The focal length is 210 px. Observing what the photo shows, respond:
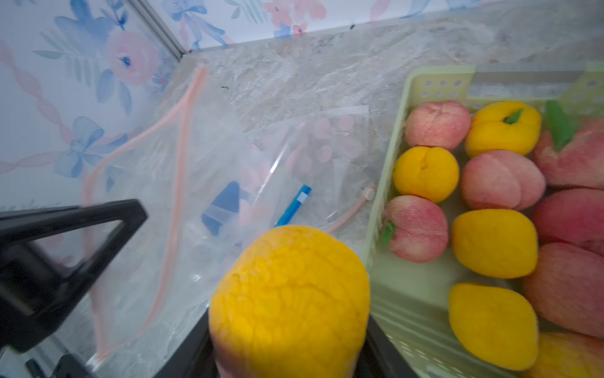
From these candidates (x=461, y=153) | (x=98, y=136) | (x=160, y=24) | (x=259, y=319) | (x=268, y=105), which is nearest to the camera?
(x=259, y=319)

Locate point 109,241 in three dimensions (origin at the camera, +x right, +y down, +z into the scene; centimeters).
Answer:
(-12.2, 3.3, 14.5)

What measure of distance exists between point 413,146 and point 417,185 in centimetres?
5.9

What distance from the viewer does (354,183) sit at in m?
0.324

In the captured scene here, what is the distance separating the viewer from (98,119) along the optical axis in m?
0.554

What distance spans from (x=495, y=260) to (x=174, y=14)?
32.13 inches

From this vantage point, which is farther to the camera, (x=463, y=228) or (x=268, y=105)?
(x=268, y=105)

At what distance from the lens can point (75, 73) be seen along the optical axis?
0.505 metres

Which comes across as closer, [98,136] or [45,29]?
[45,29]

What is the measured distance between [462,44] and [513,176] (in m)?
0.264

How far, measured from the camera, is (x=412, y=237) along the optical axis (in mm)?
216

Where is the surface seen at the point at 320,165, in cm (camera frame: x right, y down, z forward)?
(5.3, -3.6, 35.2)

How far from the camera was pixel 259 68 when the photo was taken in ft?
1.658

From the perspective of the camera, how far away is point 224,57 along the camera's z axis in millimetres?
577

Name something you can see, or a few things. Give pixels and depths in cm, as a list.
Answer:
- pale green basket (438, 87): 25.7 cm

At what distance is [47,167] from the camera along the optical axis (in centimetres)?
48.4

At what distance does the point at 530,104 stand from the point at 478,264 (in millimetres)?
188

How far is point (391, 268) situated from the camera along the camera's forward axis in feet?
0.873
